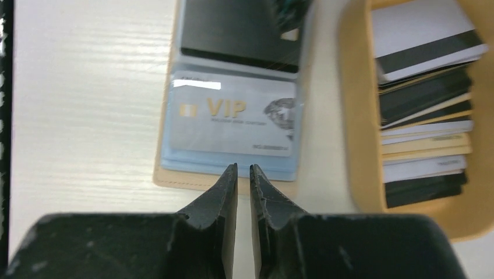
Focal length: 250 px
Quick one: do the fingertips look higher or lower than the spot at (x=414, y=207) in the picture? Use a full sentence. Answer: The fingertips are higher in the picture.
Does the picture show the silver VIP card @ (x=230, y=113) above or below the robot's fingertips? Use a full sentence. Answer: In the picture, the silver VIP card @ (x=230, y=113) is above the robot's fingertips.
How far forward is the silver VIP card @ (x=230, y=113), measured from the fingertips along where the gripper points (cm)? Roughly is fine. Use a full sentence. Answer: The forward offset of the silver VIP card @ (x=230, y=113) from the gripper's fingertips along the approach axis is 4 centimetres.
